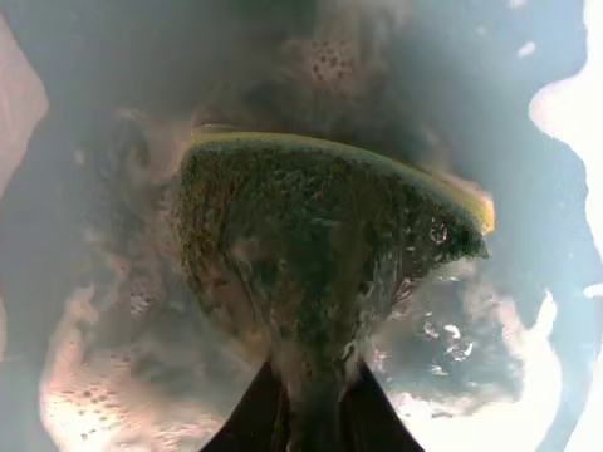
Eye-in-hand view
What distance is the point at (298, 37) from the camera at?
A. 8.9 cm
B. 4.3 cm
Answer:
A. 8.9 cm
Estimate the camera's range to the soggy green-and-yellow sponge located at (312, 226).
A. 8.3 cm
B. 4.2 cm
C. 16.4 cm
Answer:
A. 8.3 cm
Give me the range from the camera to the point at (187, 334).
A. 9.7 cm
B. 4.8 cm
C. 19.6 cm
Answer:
A. 9.7 cm
